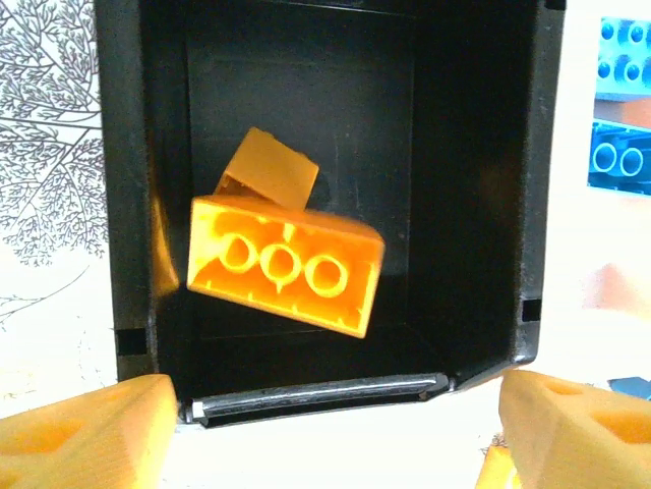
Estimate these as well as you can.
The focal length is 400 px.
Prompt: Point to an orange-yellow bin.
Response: This image doesn't seem to have an orange-yellow bin in it.

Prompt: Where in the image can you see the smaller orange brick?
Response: x=267, y=168

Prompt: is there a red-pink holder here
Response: No

